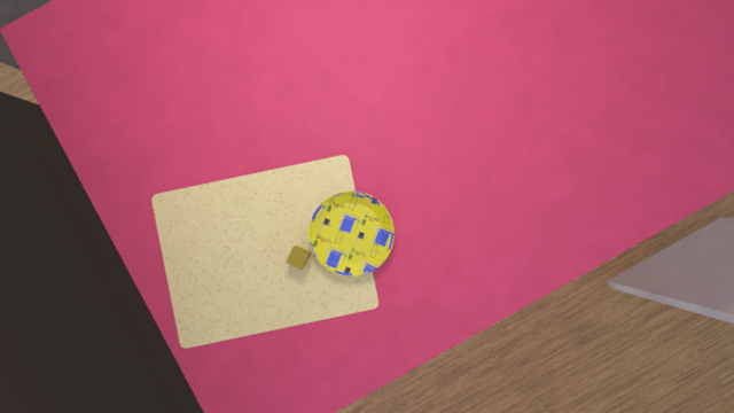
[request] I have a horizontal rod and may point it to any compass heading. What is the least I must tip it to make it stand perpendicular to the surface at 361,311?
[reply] 88°.
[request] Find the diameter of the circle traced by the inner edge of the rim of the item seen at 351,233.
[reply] 17 centimeters.
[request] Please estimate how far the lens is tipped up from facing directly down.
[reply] 1°.
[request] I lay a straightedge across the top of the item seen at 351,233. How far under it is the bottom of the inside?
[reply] 2 centimeters.
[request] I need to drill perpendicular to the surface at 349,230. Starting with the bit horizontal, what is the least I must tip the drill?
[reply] 90°.
